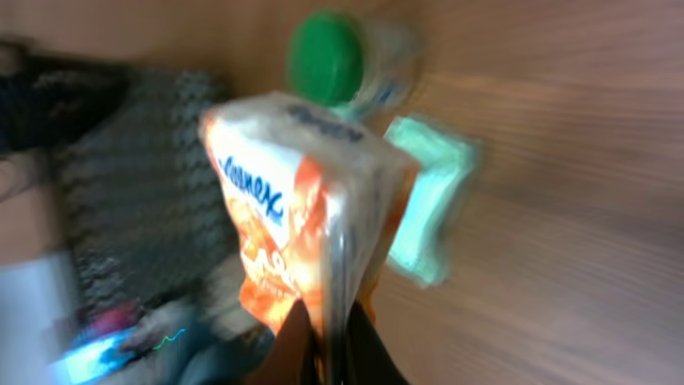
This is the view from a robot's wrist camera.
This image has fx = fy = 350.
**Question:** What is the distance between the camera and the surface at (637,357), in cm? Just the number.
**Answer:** 19.0

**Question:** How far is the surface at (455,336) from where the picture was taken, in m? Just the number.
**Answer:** 0.291

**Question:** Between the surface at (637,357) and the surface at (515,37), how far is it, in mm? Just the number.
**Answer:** 198

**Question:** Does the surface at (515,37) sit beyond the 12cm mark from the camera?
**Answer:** yes

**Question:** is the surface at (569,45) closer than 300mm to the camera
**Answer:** yes

